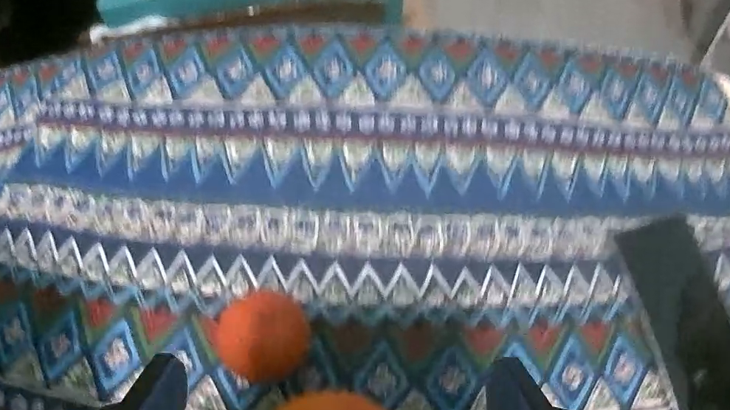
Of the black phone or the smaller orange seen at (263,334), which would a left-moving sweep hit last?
The smaller orange.
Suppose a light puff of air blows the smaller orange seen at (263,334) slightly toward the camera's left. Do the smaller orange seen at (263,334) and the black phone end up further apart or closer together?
Further apart.
